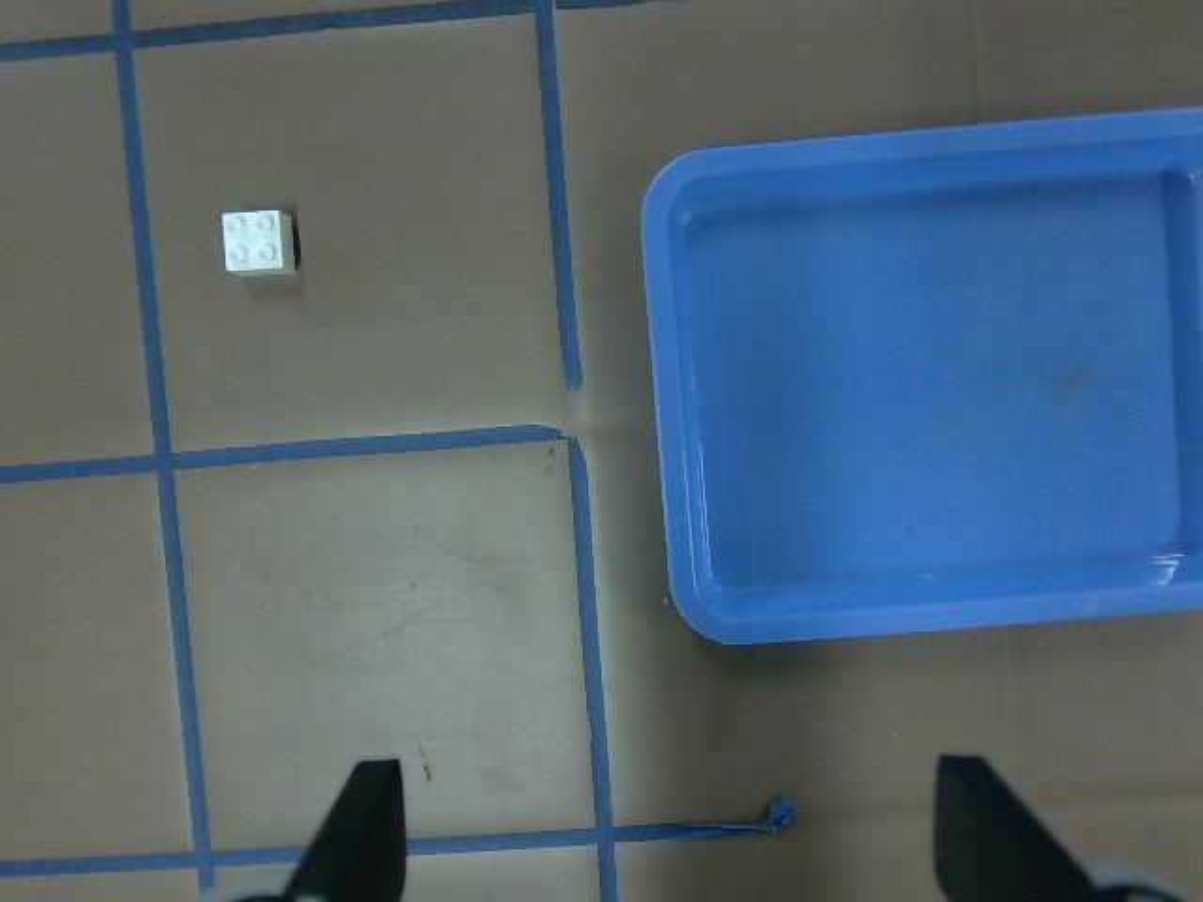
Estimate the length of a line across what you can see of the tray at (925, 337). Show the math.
True size: about 25.7 cm
Opposite edges: (919, 132), (957, 626)
Apparent size = sqrt((957 - 919)^2 + (626 - 132)^2) = 495 px
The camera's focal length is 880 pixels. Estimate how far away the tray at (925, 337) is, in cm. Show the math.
Depth = focal length * true size / apparent size = 880 * 25.7 / 495 = 45.7 cm
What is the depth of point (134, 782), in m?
0.522
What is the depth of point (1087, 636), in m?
0.502
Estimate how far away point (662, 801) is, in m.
0.512
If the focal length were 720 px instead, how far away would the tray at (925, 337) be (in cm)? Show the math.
Depth = focal length * true size / apparent size = 720 * 25.7 / 495 = 37.4 cm
